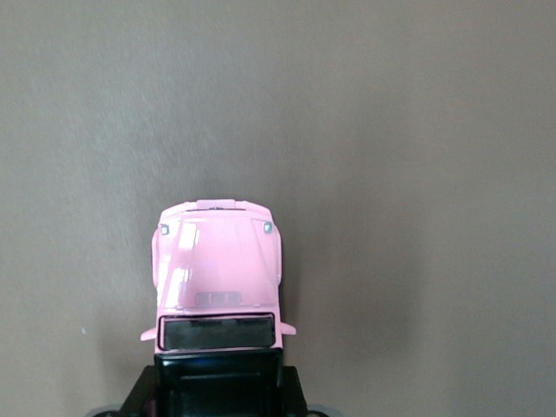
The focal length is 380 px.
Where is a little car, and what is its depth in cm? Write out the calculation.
Position in the image: (217, 250)
Edges: (212, 201), (218, 350)
Size in pixels = sqrt((218 - 212)**2 + (350 - 201)**2) = 149 px
True size ~ 5.3 cm
Depth = focal length * true size / size in pixels = 380 * 5.3 / 149 = 13.5 cm
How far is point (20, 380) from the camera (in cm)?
17.2
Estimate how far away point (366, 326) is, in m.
0.18
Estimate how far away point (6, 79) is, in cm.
16.2
